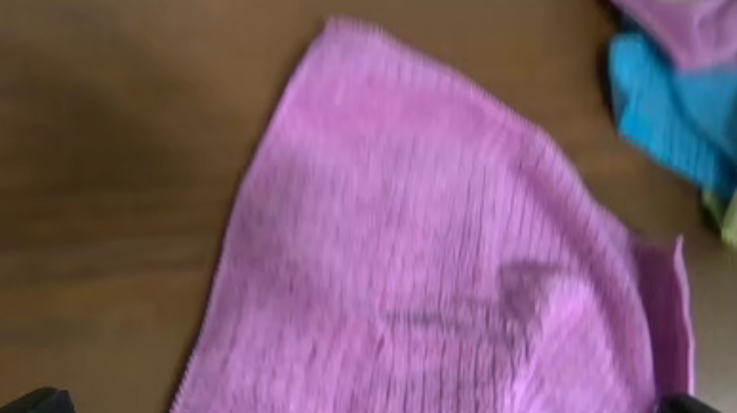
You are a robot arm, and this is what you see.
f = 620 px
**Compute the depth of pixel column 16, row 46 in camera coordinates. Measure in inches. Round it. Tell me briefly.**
Depth: 10 inches.

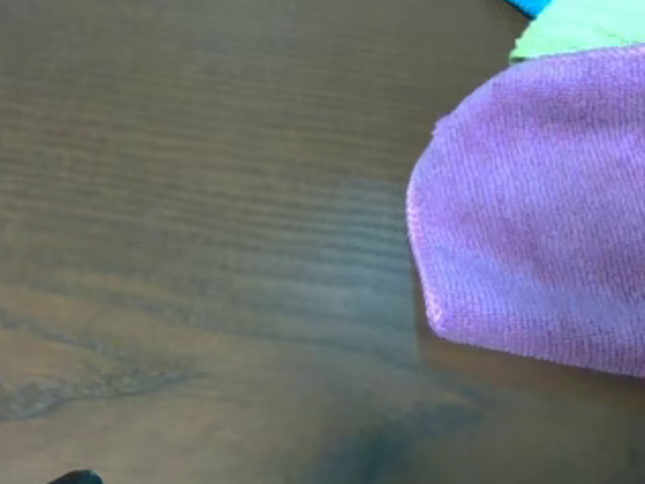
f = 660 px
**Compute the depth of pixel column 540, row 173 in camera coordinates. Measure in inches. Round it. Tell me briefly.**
Depth: 8 inches.

